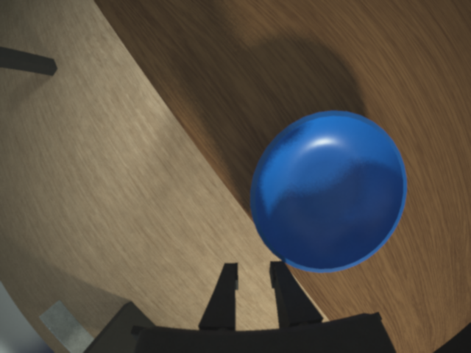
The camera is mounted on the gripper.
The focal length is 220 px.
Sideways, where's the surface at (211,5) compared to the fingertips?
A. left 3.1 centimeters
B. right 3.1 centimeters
A
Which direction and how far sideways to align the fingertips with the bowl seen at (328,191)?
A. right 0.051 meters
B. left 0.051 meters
A
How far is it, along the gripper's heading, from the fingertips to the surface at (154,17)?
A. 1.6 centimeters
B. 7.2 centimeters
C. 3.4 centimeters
B
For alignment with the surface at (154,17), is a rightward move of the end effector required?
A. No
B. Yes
A
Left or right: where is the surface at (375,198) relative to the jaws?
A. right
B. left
A
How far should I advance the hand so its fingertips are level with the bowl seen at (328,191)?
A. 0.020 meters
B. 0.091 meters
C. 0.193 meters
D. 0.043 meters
A
